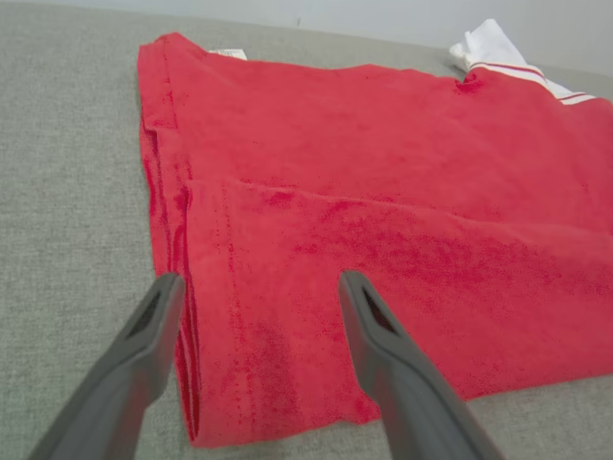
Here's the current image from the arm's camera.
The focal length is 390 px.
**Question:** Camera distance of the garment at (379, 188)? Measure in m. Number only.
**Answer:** 0.205

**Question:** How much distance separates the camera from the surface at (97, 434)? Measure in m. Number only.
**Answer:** 0.058

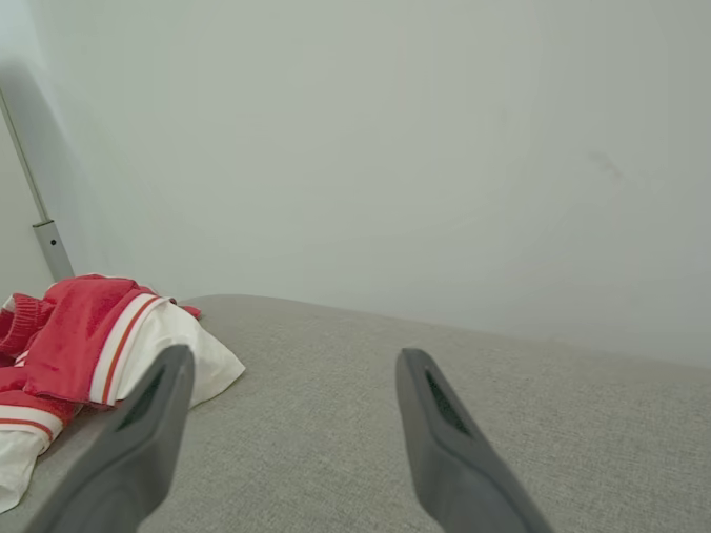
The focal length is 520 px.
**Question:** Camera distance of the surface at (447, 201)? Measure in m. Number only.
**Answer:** 0.649

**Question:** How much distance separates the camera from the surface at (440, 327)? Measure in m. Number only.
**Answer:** 0.413

